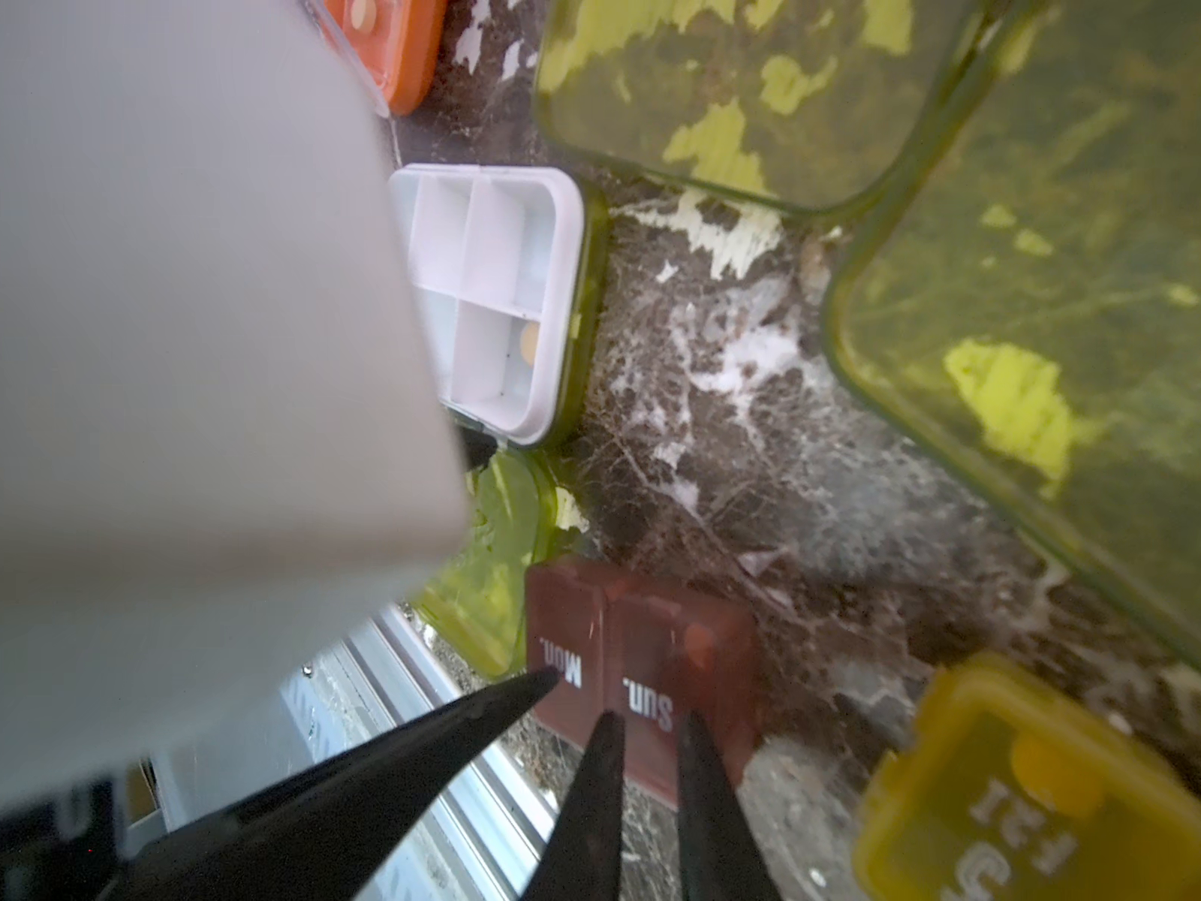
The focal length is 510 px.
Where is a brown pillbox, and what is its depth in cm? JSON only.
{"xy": [649, 646], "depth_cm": 10.5}
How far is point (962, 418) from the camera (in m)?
0.09
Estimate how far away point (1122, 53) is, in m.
0.07
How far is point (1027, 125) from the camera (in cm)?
7.9
